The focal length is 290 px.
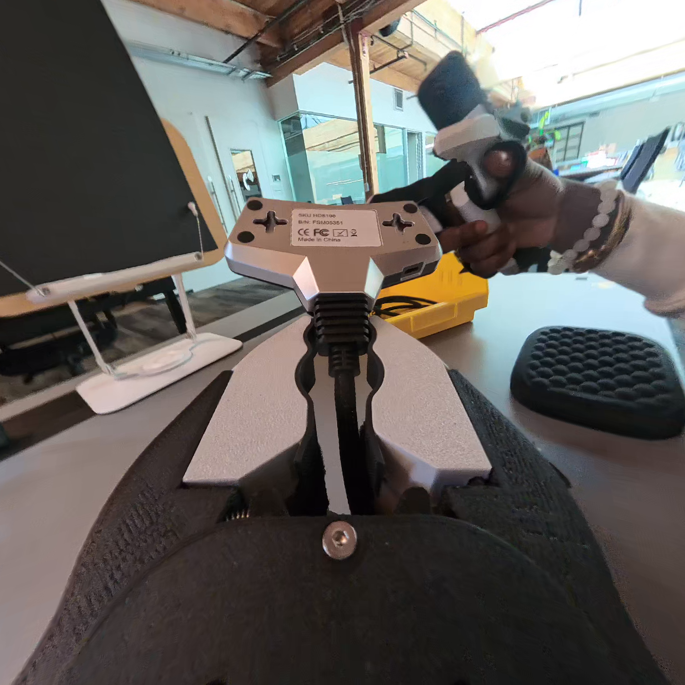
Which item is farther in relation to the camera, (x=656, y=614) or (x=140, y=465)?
(x=656, y=614)

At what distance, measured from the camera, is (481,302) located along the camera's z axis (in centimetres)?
43.6

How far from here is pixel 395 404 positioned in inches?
3.19

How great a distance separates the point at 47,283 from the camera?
343mm

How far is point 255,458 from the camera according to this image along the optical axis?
67mm

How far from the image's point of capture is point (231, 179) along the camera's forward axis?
15.608 feet

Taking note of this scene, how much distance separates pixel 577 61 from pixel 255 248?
7468 mm

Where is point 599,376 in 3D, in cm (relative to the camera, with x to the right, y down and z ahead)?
(24.0, 3.2, 26.9)

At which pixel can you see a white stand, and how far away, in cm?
(155, 367), 46.6 cm

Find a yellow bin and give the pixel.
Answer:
[441, 304]

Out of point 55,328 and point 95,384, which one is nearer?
point 95,384

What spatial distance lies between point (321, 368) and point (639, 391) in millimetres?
323

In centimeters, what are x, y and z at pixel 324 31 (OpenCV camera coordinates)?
(-24.9, -428.6, 396.6)

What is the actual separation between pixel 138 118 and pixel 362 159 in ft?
15.589

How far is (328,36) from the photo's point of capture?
399.8 centimetres

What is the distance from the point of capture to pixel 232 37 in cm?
416.1

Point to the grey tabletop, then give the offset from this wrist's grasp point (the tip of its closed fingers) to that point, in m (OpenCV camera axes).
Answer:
(578, 482), offset (0.166, 0.108, 0.058)

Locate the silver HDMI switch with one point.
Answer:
(333, 248)

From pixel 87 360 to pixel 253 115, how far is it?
467.1 centimetres

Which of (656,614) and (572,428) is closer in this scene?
(656,614)

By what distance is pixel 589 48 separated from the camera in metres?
4.449
